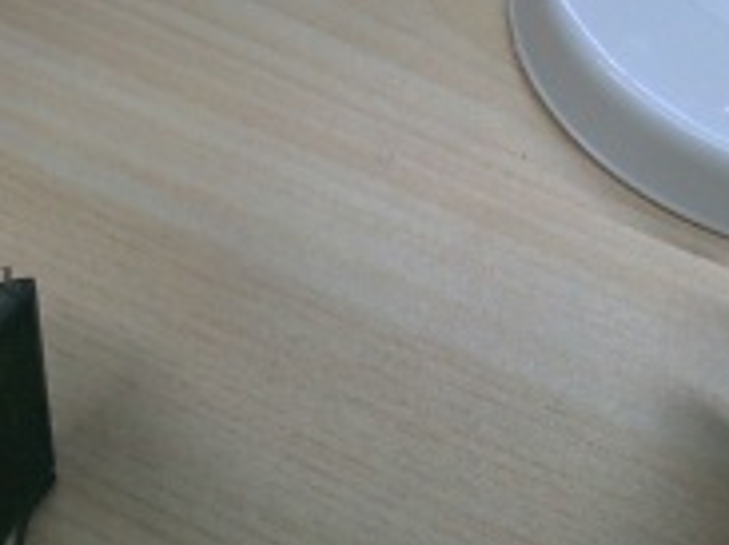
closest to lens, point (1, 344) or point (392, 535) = point (1, 344)
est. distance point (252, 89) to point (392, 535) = 6.7cm
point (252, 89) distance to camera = 12.7cm
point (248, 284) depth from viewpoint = 11.2cm
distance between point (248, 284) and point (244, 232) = 0.8cm
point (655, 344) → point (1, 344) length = 7.6cm
